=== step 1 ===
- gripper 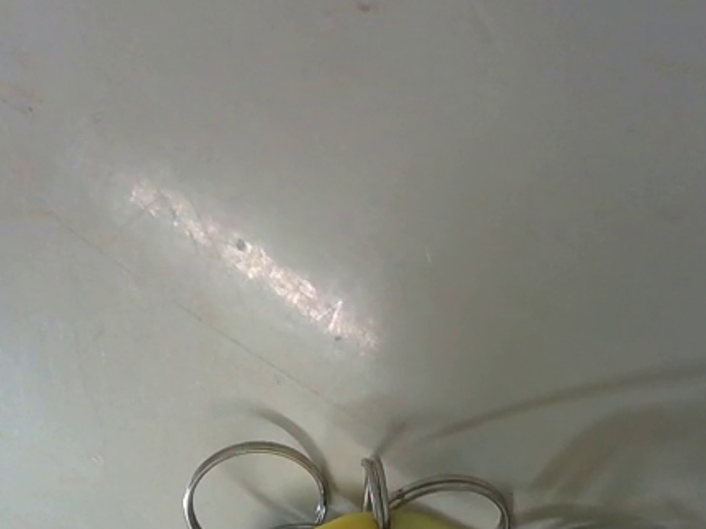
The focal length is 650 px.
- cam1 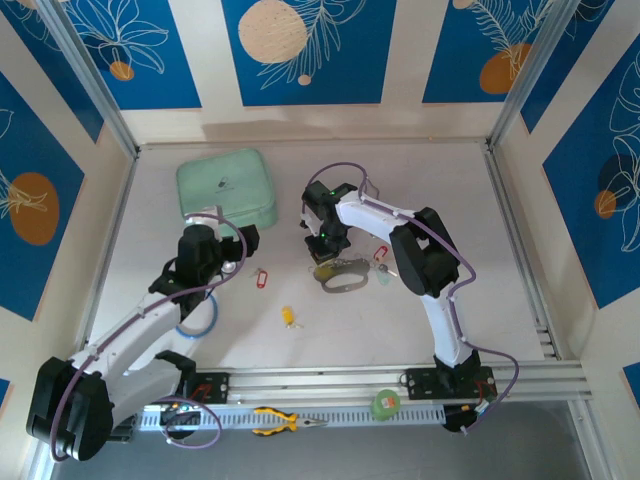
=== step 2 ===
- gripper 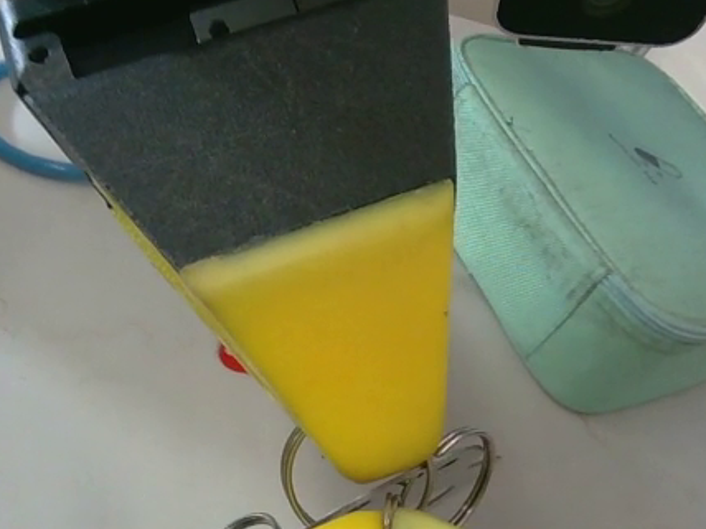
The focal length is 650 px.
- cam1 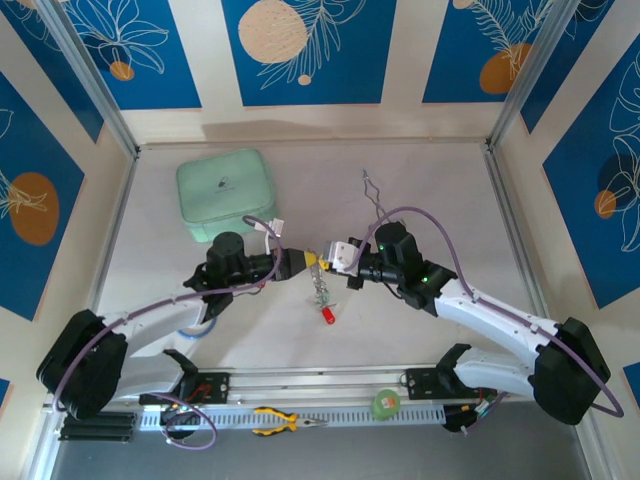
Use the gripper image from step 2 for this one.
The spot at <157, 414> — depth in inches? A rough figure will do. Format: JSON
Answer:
{"result_in": 11}
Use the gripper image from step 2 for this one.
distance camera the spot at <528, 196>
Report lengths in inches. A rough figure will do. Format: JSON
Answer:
{"result_in": 15}
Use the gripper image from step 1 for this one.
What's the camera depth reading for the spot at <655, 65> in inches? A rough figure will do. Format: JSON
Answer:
{"result_in": 3}
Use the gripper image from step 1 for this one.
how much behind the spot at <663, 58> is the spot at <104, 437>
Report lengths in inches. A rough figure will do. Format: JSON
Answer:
{"result_in": 2}
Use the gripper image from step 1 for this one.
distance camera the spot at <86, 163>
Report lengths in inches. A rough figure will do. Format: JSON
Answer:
{"result_in": 4}
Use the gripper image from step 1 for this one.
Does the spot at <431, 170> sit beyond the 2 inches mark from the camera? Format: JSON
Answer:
{"result": true}
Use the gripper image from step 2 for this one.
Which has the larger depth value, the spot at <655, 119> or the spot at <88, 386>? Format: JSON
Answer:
{"result": "spot at <655, 119>"}
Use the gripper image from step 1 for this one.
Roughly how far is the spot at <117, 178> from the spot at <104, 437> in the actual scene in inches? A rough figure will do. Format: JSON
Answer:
{"result_in": 2}
